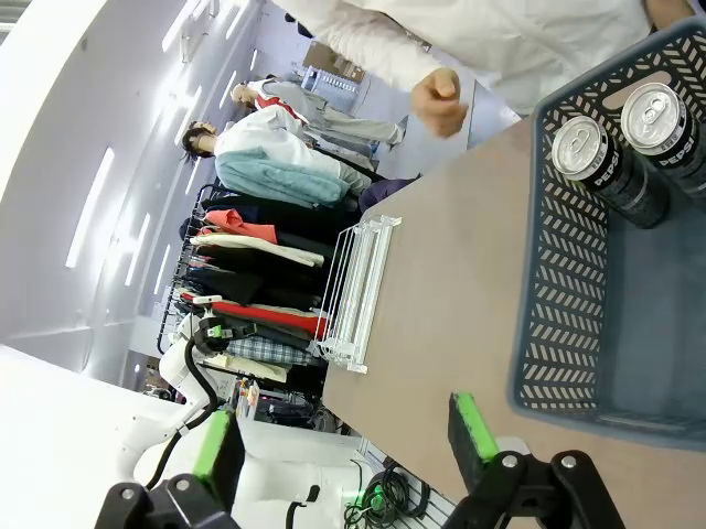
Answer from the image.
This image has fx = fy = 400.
I'm trying to tell which is farther from the camera, the point at (620, 380) or the point at (507, 33). Reply in plain English.
Answer:
Of the pair the point at (620, 380) and the point at (507, 33), the one farther out is the point at (507, 33).
Need depth of the point at (611, 333) from the camera. Reply in plain English.
Answer:
The camera is separated from the point at (611, 333) by 351 mm.
Let me know the depth of the point at (622, 374). Reply in plain English.
Answer:
The distance between the lens and the point at (622, 374) is 326 mm.
Quick check: how far is the point at (404, 42) from the point at (484, 32)? Reply in plain English.
Answer:
The 3D distance between the point at (404, 42) and the point at (484, 32) comes to 123 mm.
